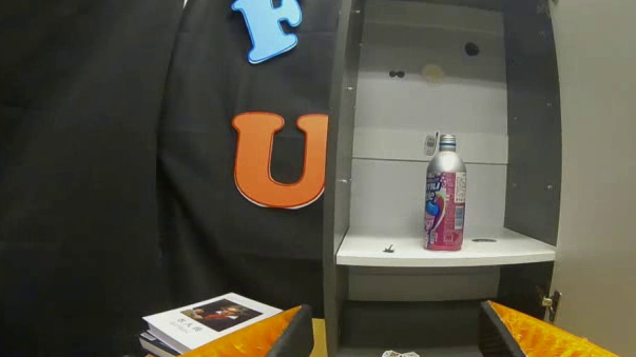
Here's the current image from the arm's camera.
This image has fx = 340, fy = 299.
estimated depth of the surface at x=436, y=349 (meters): 0.459
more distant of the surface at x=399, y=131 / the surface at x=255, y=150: surface at x=255, y=150
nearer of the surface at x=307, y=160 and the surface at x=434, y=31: surface at x=434, y=31
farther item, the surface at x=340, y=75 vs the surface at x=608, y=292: surface at x=340, y=75
